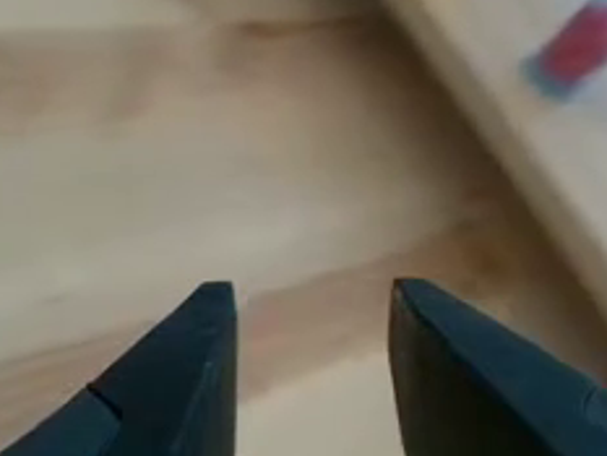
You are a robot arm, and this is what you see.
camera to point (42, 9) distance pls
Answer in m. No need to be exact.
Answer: 0.26
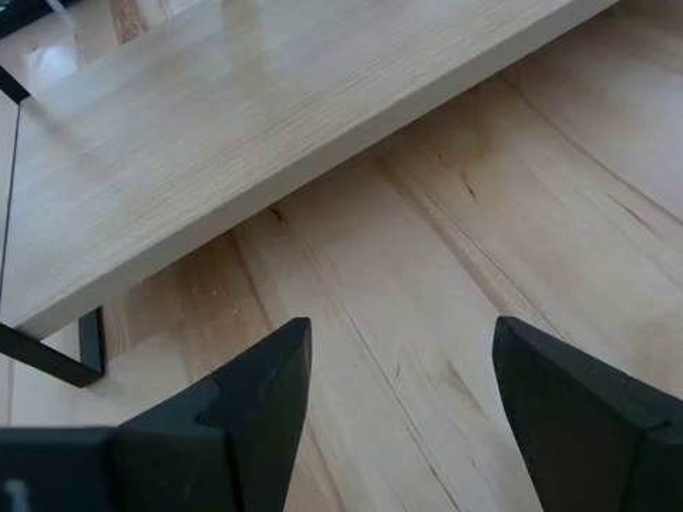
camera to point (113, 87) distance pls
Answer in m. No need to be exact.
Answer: 0.28
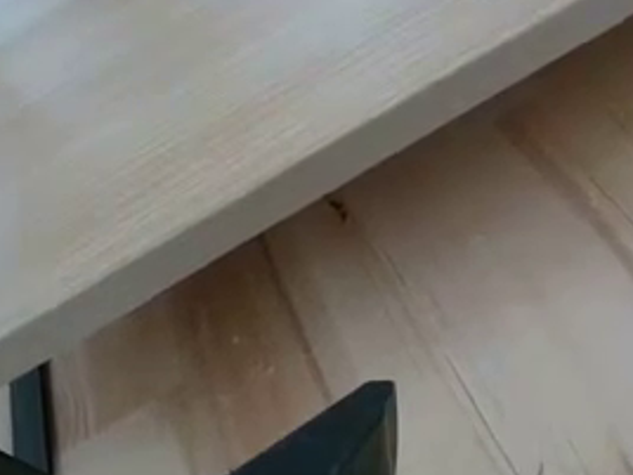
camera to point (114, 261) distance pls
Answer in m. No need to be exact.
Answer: 0.19
